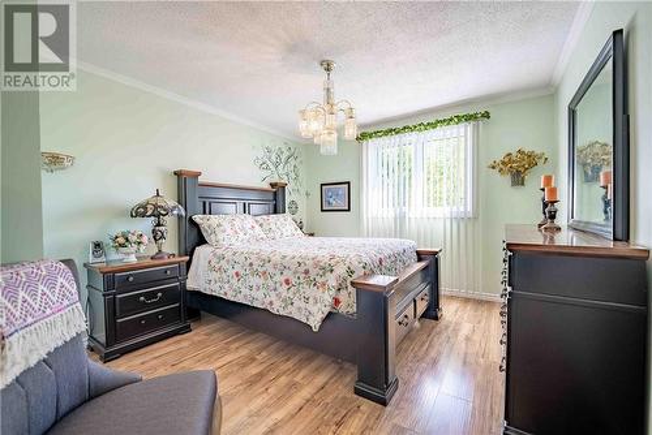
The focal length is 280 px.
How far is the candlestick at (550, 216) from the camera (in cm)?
202.1
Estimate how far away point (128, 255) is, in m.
2.53
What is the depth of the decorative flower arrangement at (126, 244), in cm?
252.7
